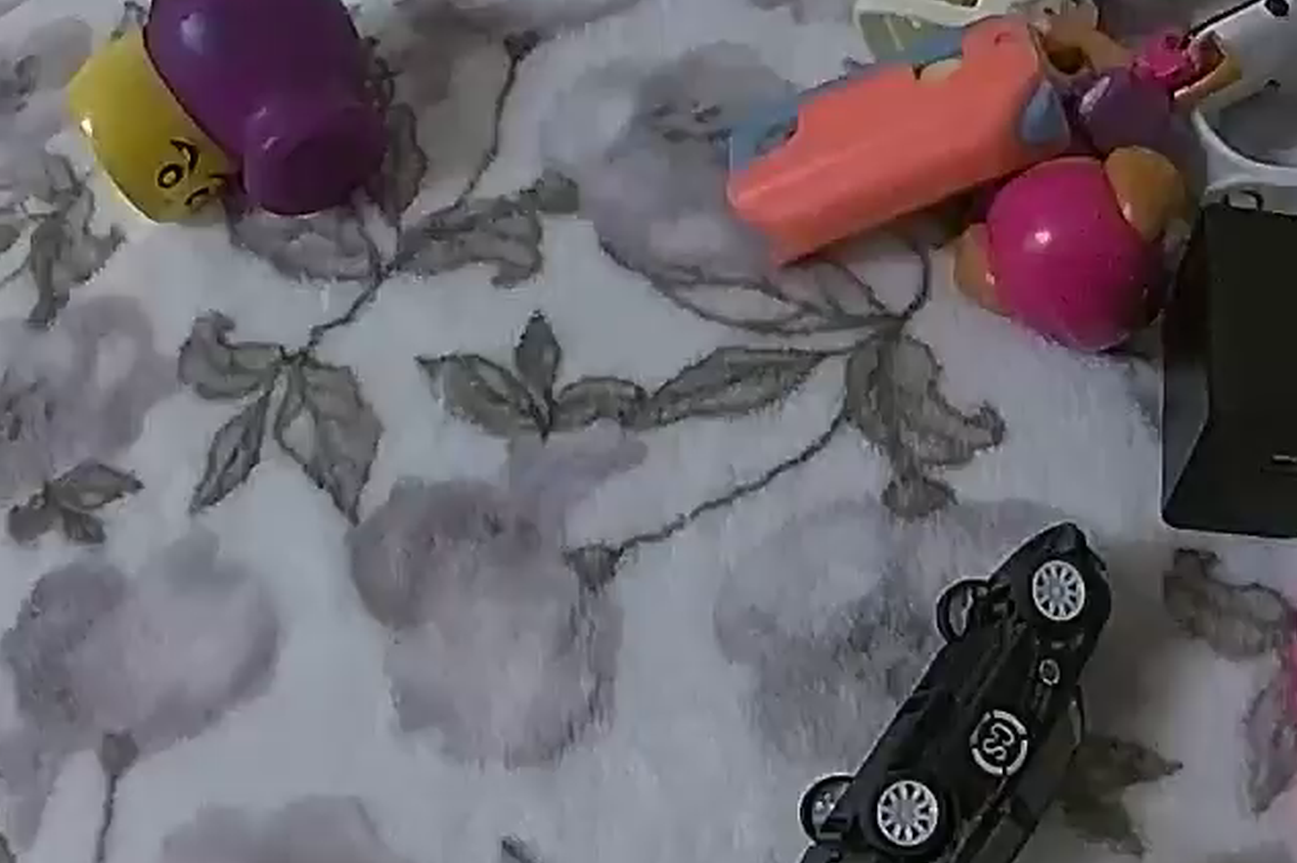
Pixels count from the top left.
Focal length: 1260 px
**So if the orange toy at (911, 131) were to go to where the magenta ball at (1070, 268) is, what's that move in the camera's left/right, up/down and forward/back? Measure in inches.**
1.2 to the right / 1.2 down / 0.4 back

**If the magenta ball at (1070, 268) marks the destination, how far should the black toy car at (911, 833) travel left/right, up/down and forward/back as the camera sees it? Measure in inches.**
1.4 to the right / 3.8 up / 1.8 forward

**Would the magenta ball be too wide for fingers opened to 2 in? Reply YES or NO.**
NO

